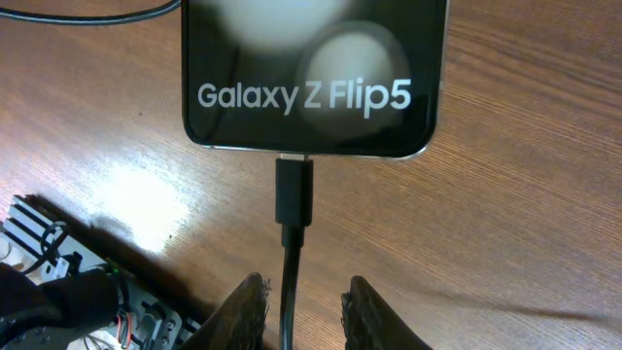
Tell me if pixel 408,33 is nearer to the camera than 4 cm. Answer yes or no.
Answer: no
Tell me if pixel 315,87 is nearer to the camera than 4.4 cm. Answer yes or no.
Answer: no
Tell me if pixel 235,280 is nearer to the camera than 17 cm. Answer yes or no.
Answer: no
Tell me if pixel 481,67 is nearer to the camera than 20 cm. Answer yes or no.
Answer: no
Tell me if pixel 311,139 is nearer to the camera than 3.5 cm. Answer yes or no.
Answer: no
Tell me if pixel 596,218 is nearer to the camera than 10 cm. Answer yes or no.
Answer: no
